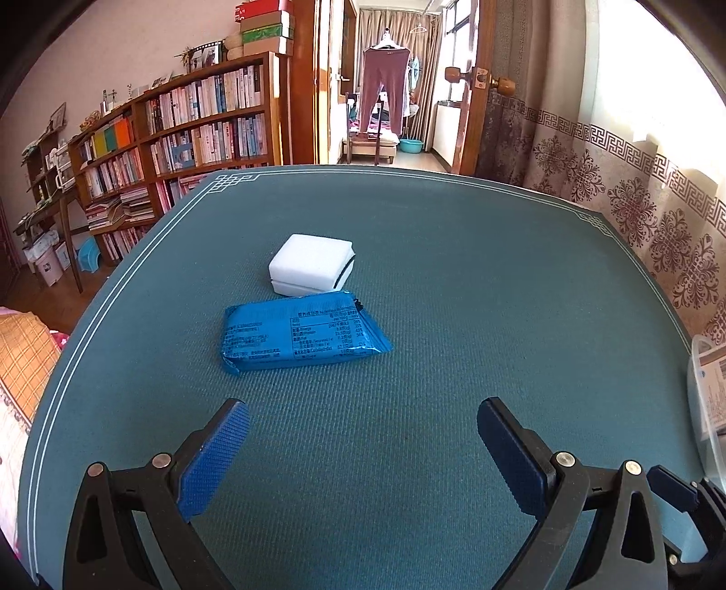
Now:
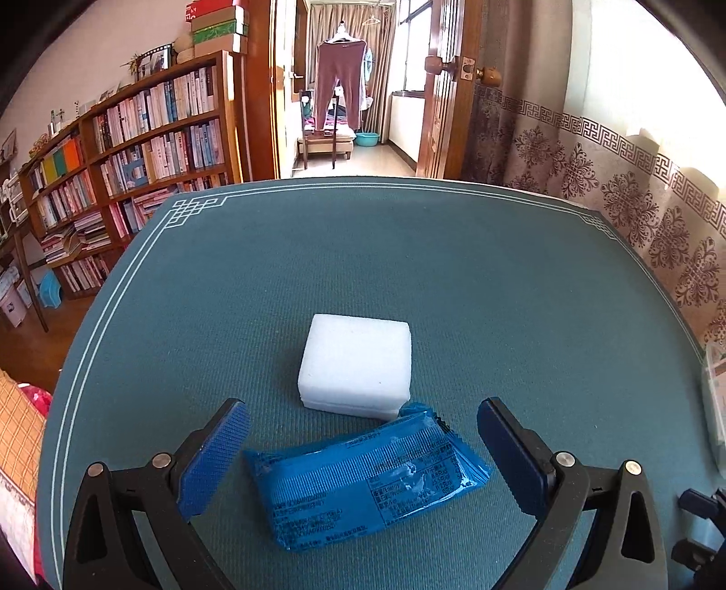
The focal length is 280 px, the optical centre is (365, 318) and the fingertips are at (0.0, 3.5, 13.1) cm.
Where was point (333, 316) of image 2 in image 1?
[303, 236]
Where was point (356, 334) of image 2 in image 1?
[314, 245]
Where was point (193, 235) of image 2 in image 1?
[227, 203]
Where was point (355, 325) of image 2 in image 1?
[315, 241]
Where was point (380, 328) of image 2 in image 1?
[330, 242]
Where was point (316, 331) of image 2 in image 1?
[288, 243]
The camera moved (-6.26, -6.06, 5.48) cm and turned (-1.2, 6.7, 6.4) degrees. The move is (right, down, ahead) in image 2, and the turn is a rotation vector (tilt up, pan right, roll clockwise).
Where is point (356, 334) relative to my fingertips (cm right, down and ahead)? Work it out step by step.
In image 1: (314, 245)
Lens distortion: small
Without the rotation = (314, 245) rotated by (1.2, -6.7, -6.4) degrees = (270, 245)
Parallax in y = 245 − 334 = -89 px
Pixels from centre = 245 − 318 = -73 px
Depth = (focal length × move down − pixels from centre × move ahead) / parallax = (280 × (-6.06) − (-73) × 5.48) / (-89) = (-1696.8 − (-400.04)) / (-89) = -1296.76 / (-89) = 14.6 cm
Right of the camera = (x − centre x) × depth / focal length = (356 − 365) × 14.6 / 280 = -0.5 cm
Down from the camera = (y − centre y) × depth / focal length = (334 − 318) × 14.6 / 280 = 0.8 cm
From the fingertips = (right, down, depth) − fingertips = (-0.5, 0.8, 14.6) − (0.0, 3.5, 13.1) = (-0.5, -2.7, 1.5) cm
Would closing now pinch that exact spot? no
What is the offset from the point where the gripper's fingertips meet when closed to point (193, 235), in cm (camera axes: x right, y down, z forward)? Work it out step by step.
In image 1: (227, 203)
Lens distortion: too large to triangulate
Estimated depth ≈ 24.4 cm
Right of the camera ≈ -18.1 cm
Down from the camera ≈ -8.8 cm
From the fingertips = (right, down, depth) − fingertips = (-18.1, -8.8, 24.4) − (0.0, 3.5, 13.1) = (-18.1, -12.3, 11.3) cm
Would closing now pinch that exact spot? no
